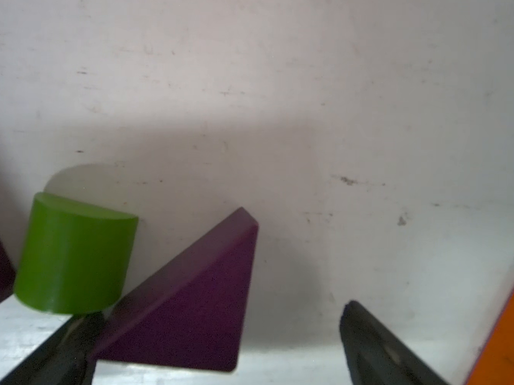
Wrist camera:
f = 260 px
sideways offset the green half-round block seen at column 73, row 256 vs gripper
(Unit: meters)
0.047 left
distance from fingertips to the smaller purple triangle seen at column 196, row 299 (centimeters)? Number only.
2.8
